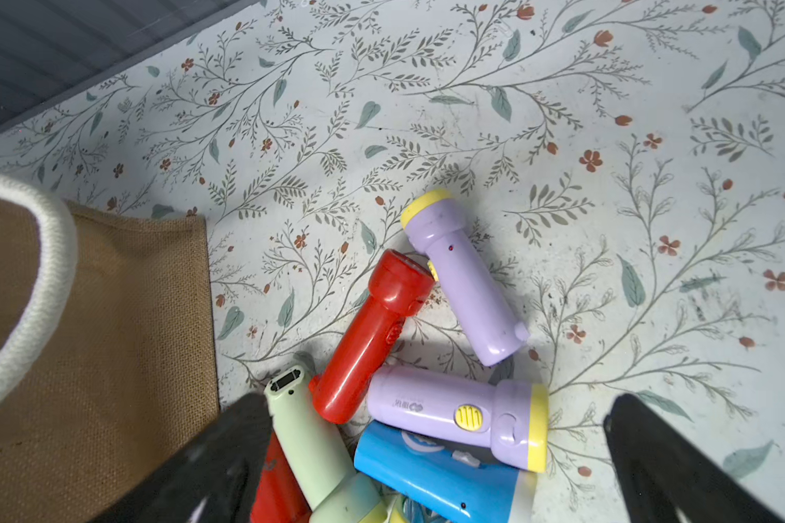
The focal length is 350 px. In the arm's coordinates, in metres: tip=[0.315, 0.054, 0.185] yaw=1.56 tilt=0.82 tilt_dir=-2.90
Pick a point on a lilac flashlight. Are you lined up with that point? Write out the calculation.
Lilac flashlight: at (497, 332)
Spot straight below the gripper: (505, 369)
Error right in the picture ≈ -0.001 m
Error up in the picture ≈ 0.024 m
Picture right, in the arm's axes = (cos(yaw), sin(yaw)) = (cos(1.56), sin(1.56)) = (0.011, 1.000)
Picture up, in the arm's axes = (-sin(yaw), cos(yaw)) = (-1.000, 0.011)
Move = error right × picture right + error up × picture up = -0.001 × (0.011, 1.000) + 0.024 × (-1.000, 0.011) = (-0.024, -0.001) m
New position = tip + move = (0.315, 0.054) + (-0.024, -0.001) = (0.291, 0.053) m
Distance to move = √((-0.024)² + (-0.001)²) = 0.024 m
Lined up (within 0.02 m)? 0.024 ≥ 0.02, so no
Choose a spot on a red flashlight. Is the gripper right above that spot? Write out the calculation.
Red flashlight: at (401, 282)
Spot straight below the gripper: (505, 369)
Error right in the picture ≈ -0.069 m
Error up in the picture ≈ 0.056 m
Picture right, in the arm's axes = (cos(yaw), sin(yaw)) = (cos(1.56), sin(1.56)) = (0.011, 1.000)
Picture up, in the arm's axes = (-sin(yaw), cos(yaw)) = (-1.000, 0.011)
Move = error right × picture right + error up × picture up = -0.069 × (0.011, 1.000) + 0.056 × (-1.000, 0.011) = (-0.057, -0.068) m
New position = tip + move = (0.315, 0.054) + (-0.057, -0.068) = (0.258, -0.014) m
Distance to move = √((-0.057)² + (-0.068)²) = 0.089 m
Lined up (within 0.02 m)? 0.089 ≥ 0.02, so no
